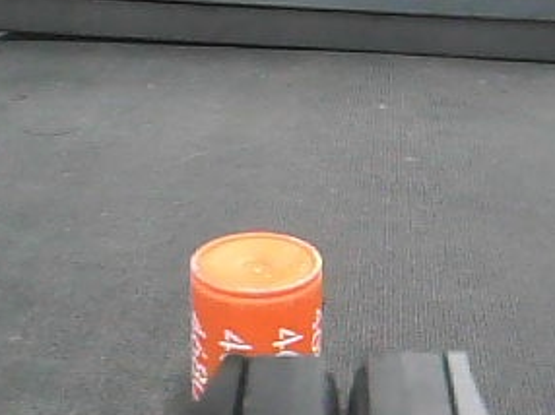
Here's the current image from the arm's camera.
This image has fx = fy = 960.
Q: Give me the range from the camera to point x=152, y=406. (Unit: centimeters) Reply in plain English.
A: Point x=152, y=406 sits 39.6 cm from the camera.
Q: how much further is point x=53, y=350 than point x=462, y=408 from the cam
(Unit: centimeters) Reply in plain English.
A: The range offset of point x=53, y=350 beyond point x=462, y=408 is 33.4 cm.
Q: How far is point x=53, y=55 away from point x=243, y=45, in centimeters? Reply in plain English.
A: The direct distance between point x=53, y=55 and point x=243, y=45 works out to 17.9 cm.
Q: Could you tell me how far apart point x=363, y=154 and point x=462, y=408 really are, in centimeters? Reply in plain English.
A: The Euclidean distance from point x=363, y=154 to point x=462, y=408 measures 56.9 cm.
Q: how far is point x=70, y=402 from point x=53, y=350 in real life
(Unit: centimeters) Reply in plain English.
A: The straight-line distance between point x=53, y=350 and point x=70, y=402 is 4.3 cm.
